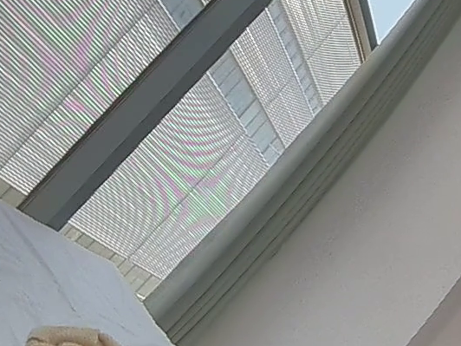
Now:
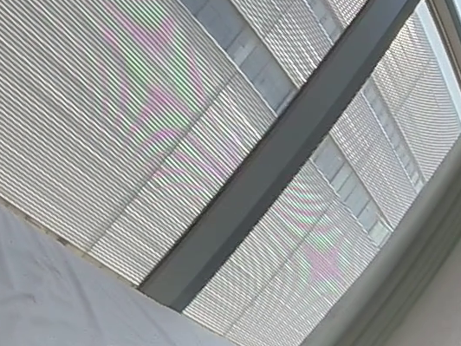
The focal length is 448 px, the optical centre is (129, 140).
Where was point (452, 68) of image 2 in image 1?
[348, 16]
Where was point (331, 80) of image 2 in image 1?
[221, 15]
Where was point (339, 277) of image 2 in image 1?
[218, 205]
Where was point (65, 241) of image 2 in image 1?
out of view
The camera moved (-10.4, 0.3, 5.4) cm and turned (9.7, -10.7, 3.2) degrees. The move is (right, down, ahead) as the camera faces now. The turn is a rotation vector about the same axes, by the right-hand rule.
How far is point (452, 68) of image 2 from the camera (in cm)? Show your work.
Match in image 1: (348, 16)
Lens distortion: too large to triangulate
Depth by eye ≈ 182.2 cm
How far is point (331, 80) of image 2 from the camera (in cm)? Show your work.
Match in image 1: (221, 15)
Lens distortion: too large to triangulate
Depth by eye ≈ 146.8 cm
